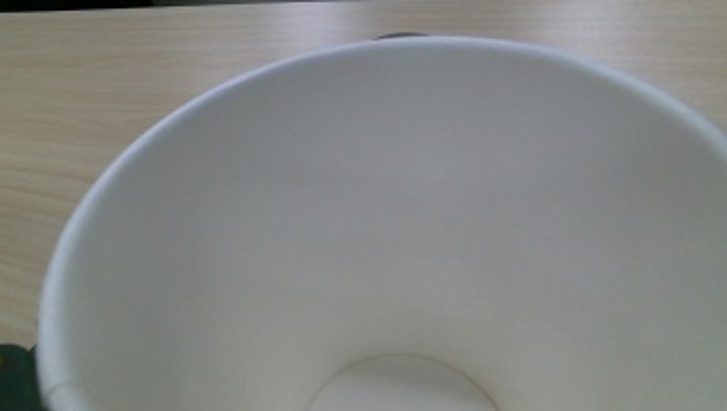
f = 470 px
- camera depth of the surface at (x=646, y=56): 25.4 cm
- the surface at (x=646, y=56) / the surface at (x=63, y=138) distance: 31.5 cm
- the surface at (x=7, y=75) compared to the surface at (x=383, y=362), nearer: the surface at (x=383, y=362)
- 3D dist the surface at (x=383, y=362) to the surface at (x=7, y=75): 36.2 cm
